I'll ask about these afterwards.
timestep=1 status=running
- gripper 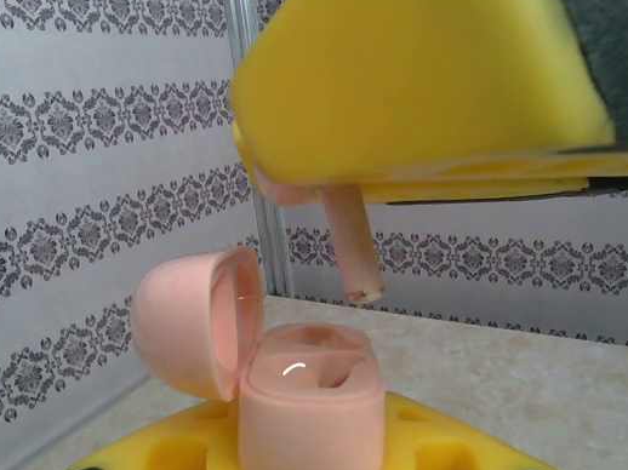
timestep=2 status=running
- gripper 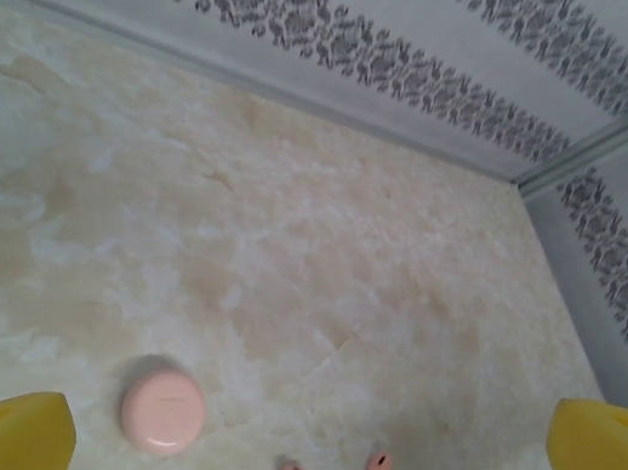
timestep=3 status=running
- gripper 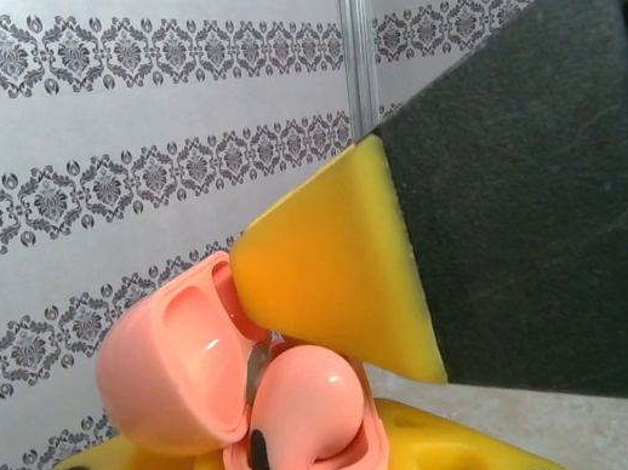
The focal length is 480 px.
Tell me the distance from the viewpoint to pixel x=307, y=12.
I'd estimate 713 millimeters.

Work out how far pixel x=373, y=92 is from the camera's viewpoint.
Estimated at 798 millimeters.

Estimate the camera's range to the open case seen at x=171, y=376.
50 millimeters, roughly.

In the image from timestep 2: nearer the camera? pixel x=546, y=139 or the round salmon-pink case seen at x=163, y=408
The round salmon-pink case seen at x=163, y=408 sits closer.

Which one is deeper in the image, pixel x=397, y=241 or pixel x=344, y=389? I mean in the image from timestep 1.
Farther: pixel x=397, y=241

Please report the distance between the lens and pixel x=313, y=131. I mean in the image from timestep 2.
Around 521 millimeters.

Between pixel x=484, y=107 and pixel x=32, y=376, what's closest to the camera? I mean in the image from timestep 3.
Going with pixel x=484, y=107.

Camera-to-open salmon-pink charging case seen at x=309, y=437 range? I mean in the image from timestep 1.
Close to 56 millimeters.

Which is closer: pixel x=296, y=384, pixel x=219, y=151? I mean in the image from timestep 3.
Going with pixel x=296, y=384.

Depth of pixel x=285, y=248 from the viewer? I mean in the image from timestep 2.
Roughly 418 millimeters.

